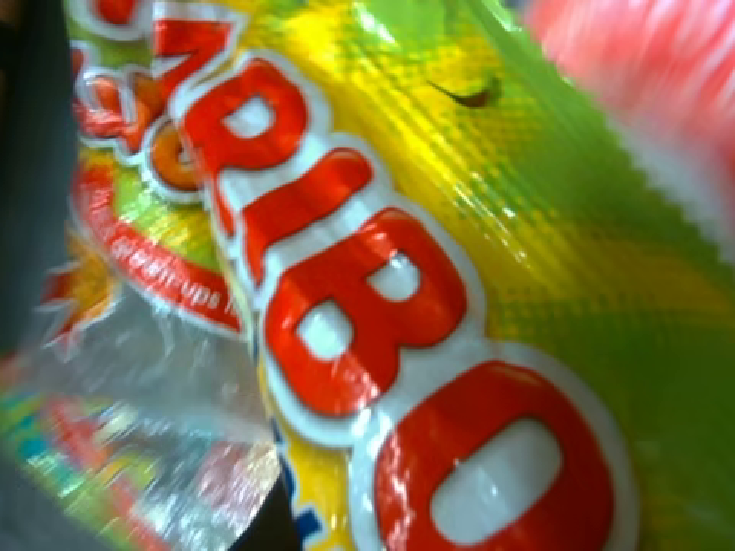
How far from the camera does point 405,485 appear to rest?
0.169ft

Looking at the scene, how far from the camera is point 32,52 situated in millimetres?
130

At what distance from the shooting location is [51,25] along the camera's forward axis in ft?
0.418

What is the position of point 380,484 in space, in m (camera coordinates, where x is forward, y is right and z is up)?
(0.053, 0.001, -0.022)

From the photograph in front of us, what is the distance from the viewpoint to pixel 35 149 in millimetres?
141

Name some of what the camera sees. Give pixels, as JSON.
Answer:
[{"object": "yellow-green Haribo candy bag", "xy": [483, 262]}, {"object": "dark mesh basket", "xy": [34, 230]}]

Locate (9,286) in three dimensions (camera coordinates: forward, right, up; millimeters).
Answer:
(151, -111, -4)

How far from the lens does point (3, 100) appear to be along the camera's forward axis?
0.131 m

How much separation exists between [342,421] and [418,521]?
0.013 m

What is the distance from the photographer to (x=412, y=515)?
5.1cm

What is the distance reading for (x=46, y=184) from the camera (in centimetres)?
14.4

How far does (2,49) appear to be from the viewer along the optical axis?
0.125 m
